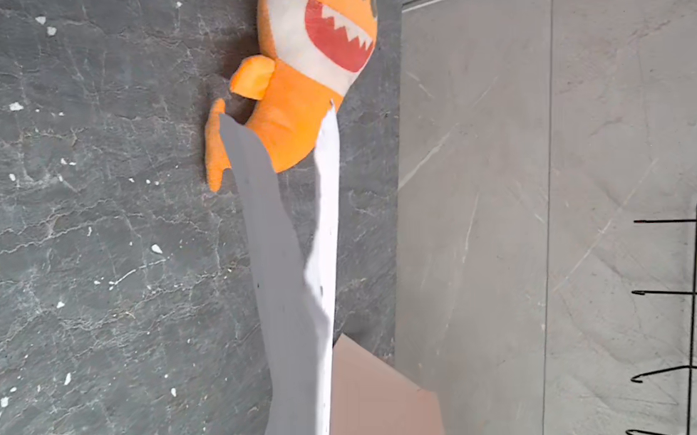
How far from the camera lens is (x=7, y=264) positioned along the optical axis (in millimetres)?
262

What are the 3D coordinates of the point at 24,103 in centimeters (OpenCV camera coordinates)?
(-19.3, -6.3, 27.6)

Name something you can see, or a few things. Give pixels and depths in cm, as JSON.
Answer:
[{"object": "orange shark toy", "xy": [310, 49], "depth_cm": 40.7}]

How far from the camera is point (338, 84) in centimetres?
42.9

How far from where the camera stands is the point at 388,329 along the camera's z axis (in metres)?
0.65

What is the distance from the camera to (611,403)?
0.60 metres

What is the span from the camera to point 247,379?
0.42 metres

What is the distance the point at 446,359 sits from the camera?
71.5 centimetres

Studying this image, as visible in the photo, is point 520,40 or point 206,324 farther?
point 520,40

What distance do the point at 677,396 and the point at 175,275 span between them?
56.7cm

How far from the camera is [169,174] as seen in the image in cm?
36.0

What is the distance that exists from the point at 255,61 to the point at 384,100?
28.8 cm

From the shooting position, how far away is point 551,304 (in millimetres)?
643

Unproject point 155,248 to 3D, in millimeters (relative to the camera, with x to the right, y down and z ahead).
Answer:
(-145, 23, 346)

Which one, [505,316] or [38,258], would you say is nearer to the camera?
[38,258]

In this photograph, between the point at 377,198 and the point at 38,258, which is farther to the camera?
the point at 377,198

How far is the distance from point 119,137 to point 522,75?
0.55 m

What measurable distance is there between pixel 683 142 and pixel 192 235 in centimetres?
55.2
